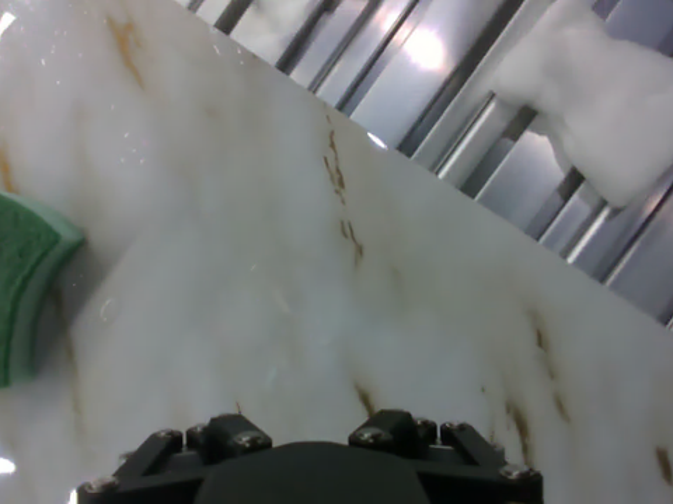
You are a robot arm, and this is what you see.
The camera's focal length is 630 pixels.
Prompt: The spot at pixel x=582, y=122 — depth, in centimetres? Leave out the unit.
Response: 31.3

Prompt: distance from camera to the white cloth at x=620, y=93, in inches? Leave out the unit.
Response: 12.2

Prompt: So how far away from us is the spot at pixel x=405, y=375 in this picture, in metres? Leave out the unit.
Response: 0.337

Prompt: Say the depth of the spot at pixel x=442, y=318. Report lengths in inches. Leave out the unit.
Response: 13.2

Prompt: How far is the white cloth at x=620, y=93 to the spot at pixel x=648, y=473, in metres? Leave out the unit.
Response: 0.192

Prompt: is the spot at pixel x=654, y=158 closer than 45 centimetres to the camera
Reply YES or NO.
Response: YES

